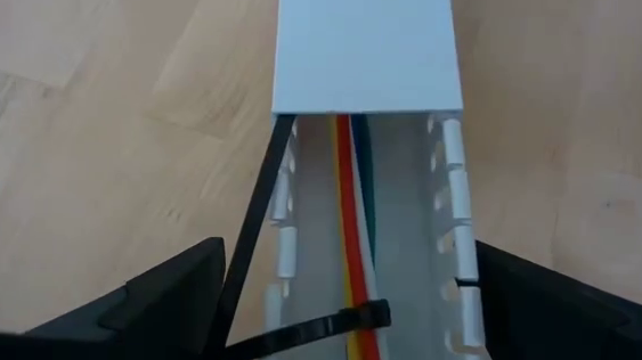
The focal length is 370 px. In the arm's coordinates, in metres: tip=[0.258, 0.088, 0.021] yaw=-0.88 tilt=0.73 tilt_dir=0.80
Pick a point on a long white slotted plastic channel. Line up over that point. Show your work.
Long white slotted plastic channel: pixel (425, 242)
Going straight down, the gripper lands at: (345, 260)
Gap right in the picture ≈ 0.028 m
Gap up in the picture ≈ 0.007 m
Picture right, in the arm's axes = (cos(yaw), sin(yaw)) = (cos(-0.88), sin(-0.88)) = (0.637, -0.771)
Picture up, in the arm's axes = (-sin(yaw), cos(yaw)) = (0.771, 0.637)
Move = gap right × picture right + gap up × picture up = 0.028 × (0.637, -0.771) + 0.007 × (0.771, 0.637) = (0.023, -0.017) m
New position = tip + move = (0.258, 0.088) + (0.023, -0.017) = (0.281, 0.071) m
Distance to move = √(0.023² + (-0.017)²) = 0.029 m
Lined up before the move (within 0.02 m)? 0.029 ≥ 0.02, so no
